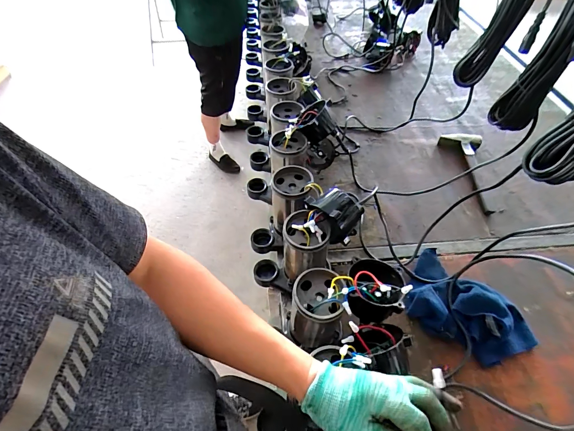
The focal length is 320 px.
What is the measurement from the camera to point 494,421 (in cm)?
56.4

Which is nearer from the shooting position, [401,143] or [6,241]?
[6,241]

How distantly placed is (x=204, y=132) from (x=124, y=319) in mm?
1849

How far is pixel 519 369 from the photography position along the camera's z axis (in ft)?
2.026

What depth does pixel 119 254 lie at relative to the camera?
12.91 inches

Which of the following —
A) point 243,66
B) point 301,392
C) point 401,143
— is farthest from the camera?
point 243,66

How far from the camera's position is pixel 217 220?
179.1cm

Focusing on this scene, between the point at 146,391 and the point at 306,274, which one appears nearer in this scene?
the point at 146,391

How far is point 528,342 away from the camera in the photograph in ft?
2.063

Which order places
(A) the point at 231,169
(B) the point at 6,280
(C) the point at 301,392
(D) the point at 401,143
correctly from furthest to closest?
(A) the point at 231,169 > (D) the point at 401,143 > (C) the point at 301,392 > (B) the point at 6,280

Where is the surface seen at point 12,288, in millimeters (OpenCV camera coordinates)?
(-170, 45, 196)

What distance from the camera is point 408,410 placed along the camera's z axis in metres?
0.317

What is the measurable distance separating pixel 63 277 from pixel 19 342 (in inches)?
2.01

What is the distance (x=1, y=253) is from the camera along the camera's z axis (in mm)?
201

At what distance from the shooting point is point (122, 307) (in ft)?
0.857

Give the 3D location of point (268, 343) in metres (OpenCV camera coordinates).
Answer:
(-0.021, 0.151, 0.372)

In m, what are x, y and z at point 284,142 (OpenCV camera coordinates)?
(-0.007, -0.177, 0.776)

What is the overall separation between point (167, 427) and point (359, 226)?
631mm

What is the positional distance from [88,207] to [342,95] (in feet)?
3.482

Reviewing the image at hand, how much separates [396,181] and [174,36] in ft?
6.963

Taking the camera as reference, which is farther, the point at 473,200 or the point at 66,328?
the point at 473,200

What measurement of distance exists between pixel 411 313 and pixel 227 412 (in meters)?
0.429

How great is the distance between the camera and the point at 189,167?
6.461 ft
